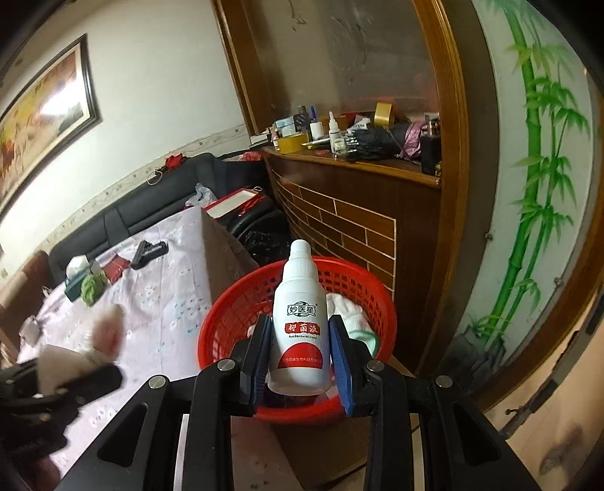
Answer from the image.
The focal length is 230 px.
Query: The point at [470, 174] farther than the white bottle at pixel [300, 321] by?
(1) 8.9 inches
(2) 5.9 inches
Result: 2
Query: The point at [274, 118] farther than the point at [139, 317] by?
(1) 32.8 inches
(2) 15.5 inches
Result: 1
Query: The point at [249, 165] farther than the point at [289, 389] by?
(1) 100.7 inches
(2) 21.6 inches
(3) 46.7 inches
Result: 3
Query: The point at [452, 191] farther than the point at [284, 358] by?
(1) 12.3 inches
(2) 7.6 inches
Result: 2
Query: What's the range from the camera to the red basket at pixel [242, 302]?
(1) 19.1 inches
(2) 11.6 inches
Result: 2
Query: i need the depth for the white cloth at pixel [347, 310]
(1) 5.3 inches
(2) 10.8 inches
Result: 2
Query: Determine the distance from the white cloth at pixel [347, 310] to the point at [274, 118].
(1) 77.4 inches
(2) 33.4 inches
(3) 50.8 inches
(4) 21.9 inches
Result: 3
